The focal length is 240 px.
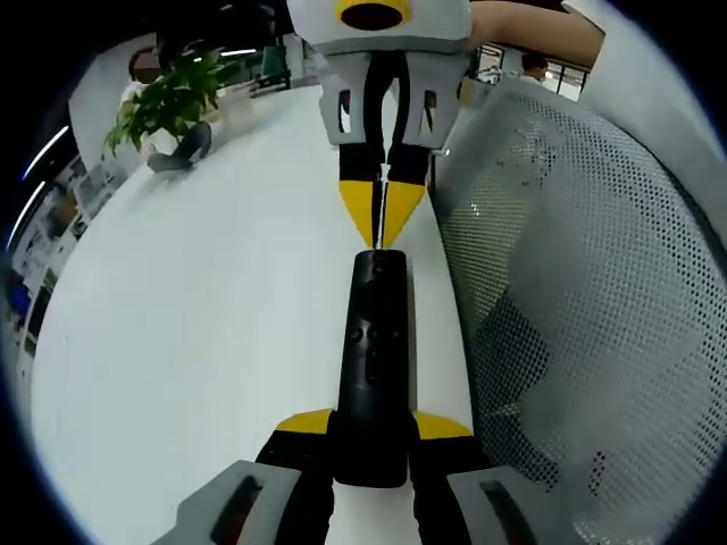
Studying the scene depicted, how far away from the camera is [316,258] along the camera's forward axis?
193mm

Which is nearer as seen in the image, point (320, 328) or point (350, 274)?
point (320, 328)

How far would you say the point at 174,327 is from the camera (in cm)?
15.5

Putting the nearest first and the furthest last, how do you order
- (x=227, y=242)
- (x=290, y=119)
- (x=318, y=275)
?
(x=318, y=275) → (x=227, y=242) → (x=290, y=119)

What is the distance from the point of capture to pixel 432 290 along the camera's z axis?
17.3 cm

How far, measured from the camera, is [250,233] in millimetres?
214

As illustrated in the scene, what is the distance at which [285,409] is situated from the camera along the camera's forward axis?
0.419ft

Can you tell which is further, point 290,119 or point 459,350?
point 290,119

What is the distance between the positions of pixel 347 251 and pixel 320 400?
118 mm

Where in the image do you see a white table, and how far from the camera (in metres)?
(205, 328), 0.156 metres

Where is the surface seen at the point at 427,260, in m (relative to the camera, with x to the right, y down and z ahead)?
(0.041, -0.026, 0.188)

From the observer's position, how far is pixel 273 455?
0.204ft

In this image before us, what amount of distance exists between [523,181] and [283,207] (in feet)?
0.774

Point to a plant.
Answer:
[170,101]

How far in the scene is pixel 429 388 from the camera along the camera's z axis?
0.134 meters

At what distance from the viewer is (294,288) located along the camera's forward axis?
0.176 metres

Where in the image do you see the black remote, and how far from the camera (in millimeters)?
(376, 352), 128 millimeters

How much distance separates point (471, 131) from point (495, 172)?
0.064 meters

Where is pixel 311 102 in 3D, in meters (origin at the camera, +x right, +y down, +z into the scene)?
(-0.212, -0.626, 0.584)

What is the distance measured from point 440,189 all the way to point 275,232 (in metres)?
0.183
